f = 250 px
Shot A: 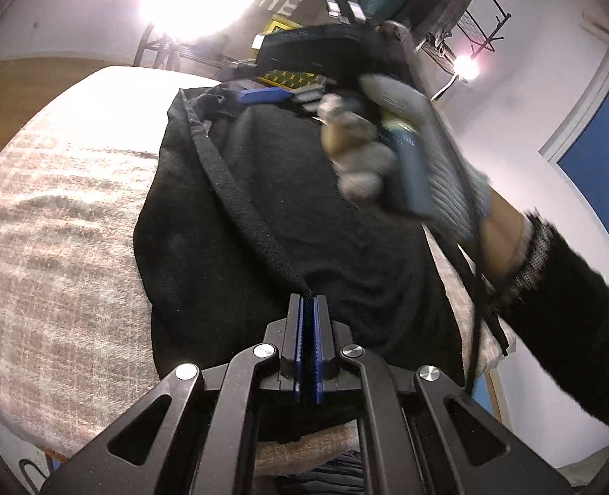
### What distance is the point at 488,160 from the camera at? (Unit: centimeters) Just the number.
121.6

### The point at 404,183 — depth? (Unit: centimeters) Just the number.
14.4

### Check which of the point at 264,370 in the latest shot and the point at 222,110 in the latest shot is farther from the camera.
point at 222,110 in the latest shot

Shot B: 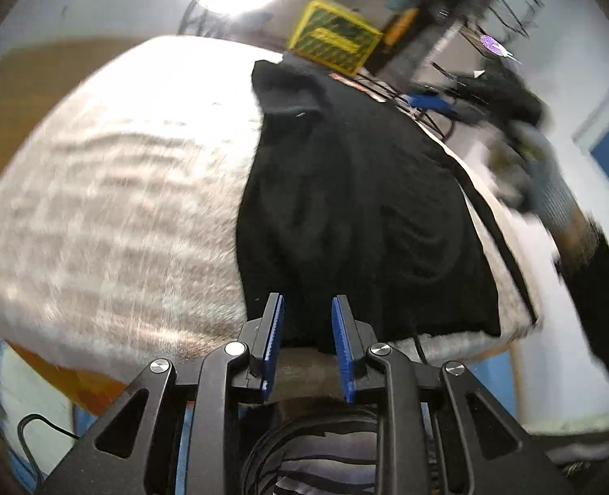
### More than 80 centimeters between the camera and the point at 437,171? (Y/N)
N

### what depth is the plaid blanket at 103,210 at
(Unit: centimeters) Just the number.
14.2

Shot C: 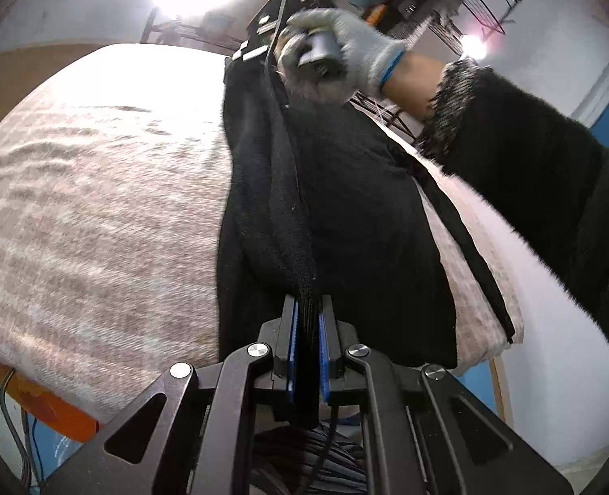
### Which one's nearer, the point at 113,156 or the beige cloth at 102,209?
beige cloth at 102,209

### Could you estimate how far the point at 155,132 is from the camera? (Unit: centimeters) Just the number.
22.2

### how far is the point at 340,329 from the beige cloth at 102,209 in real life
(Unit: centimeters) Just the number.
18.7

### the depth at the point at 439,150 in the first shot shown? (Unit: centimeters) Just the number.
13.4

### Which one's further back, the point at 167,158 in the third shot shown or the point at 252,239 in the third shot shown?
point at 167,158 in the third shot shown

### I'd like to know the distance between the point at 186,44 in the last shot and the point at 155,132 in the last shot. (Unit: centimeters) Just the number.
95.8

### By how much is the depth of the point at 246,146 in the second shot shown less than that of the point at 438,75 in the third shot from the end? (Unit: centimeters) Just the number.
95.8

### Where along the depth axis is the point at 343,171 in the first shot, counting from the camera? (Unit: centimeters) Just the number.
15.8

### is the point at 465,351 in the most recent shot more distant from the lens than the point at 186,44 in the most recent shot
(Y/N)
N

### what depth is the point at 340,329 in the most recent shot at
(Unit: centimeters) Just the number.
9.7

